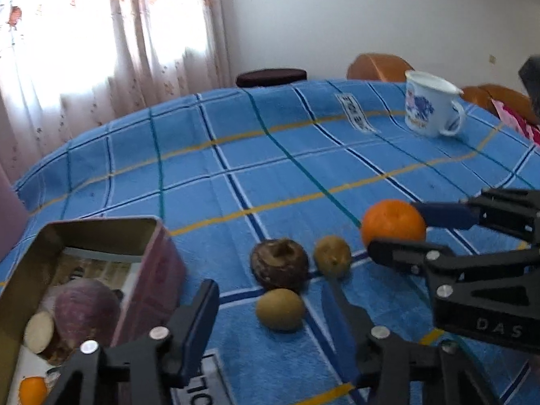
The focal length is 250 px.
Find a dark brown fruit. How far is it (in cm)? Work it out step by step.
Pixel: (277, 262)
Edges: (250, 261), (308, 267)
Span in pixels = sqrt((308 - 250)^2 + (267 - 261)^2) = 58 px
Physical span ≈ 3.7 cm
Distance from the camera = focal length * physical span / span in pixels = 250 * 3.7 / 58 = 15.9 cm
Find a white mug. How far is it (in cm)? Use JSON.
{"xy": [430, 98], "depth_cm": 28.8}
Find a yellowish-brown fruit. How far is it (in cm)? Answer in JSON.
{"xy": [280, 308], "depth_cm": 12.8}
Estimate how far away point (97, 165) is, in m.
0.295
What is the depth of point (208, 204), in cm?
23.0
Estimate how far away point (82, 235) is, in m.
0.170
